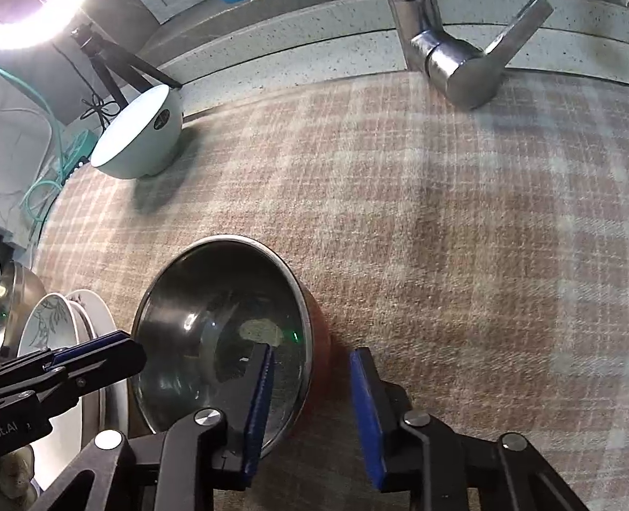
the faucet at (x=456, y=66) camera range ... 16.4 centimeters
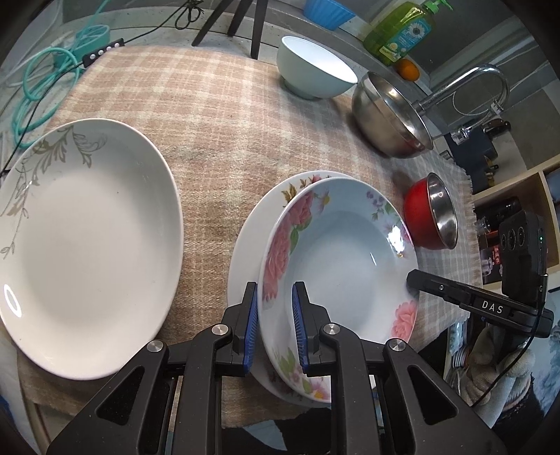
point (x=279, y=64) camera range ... 20.4 centimeters
